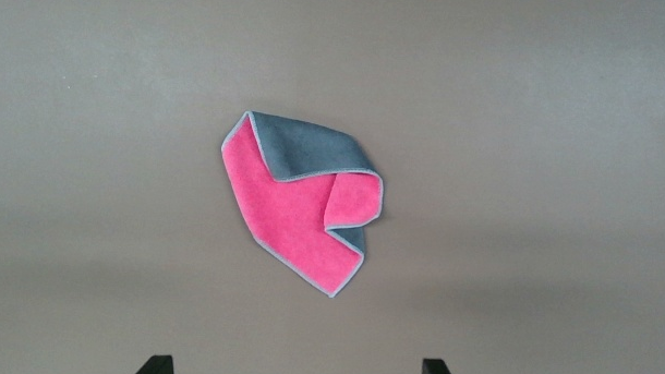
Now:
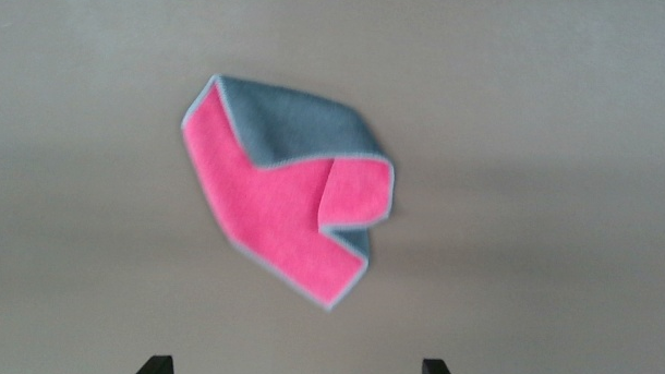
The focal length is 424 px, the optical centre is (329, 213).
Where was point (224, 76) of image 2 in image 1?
[254, 112]
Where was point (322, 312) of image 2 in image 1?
[326, 301]
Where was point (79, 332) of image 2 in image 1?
[126, 318]
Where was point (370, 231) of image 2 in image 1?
[365, 231]
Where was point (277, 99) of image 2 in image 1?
[294, 129]
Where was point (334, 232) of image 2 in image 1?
[336, 232]
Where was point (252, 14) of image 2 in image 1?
[276, 68]
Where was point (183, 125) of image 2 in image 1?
[222, 149]
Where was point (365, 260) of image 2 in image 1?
[362, 255]
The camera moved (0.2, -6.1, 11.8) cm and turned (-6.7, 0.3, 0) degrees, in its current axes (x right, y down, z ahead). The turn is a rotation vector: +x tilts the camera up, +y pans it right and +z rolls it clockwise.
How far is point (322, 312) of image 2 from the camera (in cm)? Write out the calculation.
In image 1: (326, 301)
Lens distortion: small
Without the rotation = (326, 301) rotated by (6.7, -0.3, 0) degrees = (324, 250)
Shift in y = 250 − 312 = -62 px
Pixels from centre = 250 − 213 = 37 px
Depth = (focal length × move down − pixels from centre × move ahead) ÷ shift = (424 × (-6.1) − 37 × 11.8) ÷ (-62) = (-2586.4 − 436.6) ÷ (-62) = -3023 ÷ (-62) = 48.8 cm
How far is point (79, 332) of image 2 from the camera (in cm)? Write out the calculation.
In image 1: (126, 318)
Lens distortion: small
Without the rotation = (126, 318) rotated by (6.7, -0.3, 0) degrees = (128, 267)
Shift in y = 267 − 332 = -65 px
Pixels from centre = 267 − 213 = 54 px
Depth = (focal length × move down − pixels from centre × move ahead) ÷ shift = (424 × (-6.1) − 54 × 11.8) ÷ (-65) = (-2586.4 − 637.2) ÷ (-65) = -3223.6 ÷ (-65) = 49.6 cm
